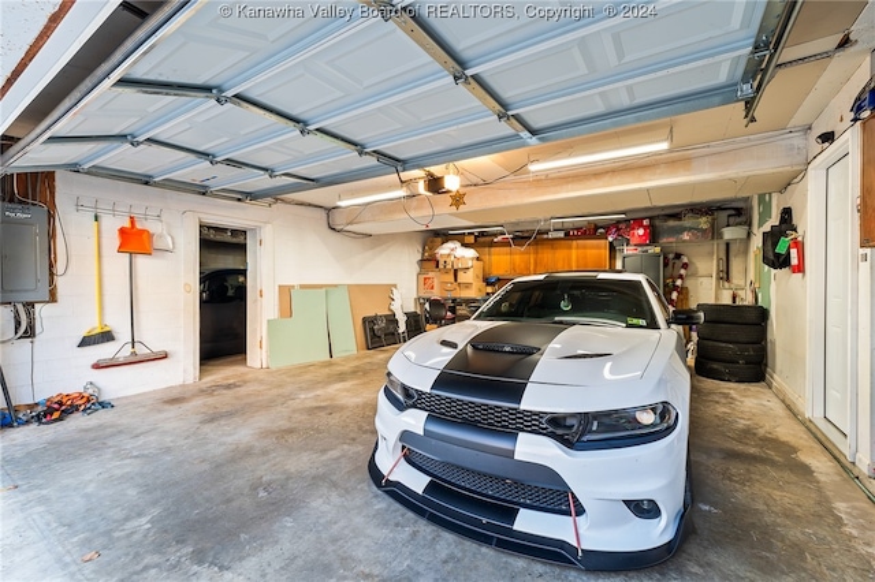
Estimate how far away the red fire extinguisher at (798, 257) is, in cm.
338.9
